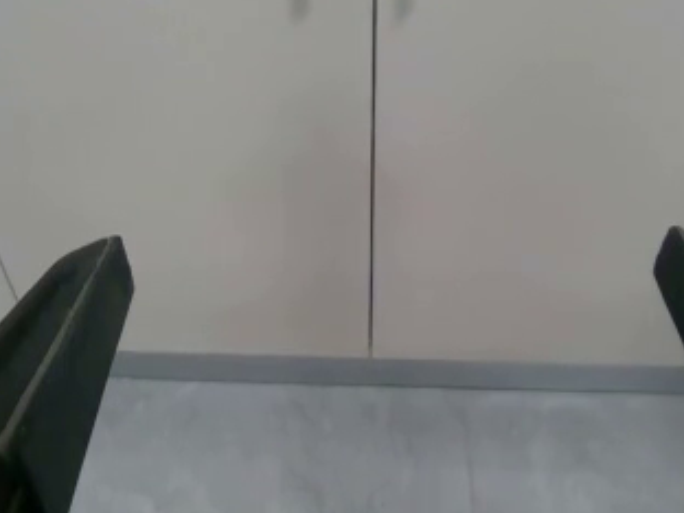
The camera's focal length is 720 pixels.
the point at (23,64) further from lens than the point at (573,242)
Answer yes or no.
no

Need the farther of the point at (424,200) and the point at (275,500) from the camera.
point at (275,500)

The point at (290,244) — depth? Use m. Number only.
0.754

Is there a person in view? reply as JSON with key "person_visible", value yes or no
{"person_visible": "no"}

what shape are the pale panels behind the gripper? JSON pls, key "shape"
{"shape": "rectangular"}

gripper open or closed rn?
Open, fingers wide apart

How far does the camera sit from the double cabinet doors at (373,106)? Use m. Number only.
0.641

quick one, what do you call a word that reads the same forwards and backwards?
It's called a palindrome.

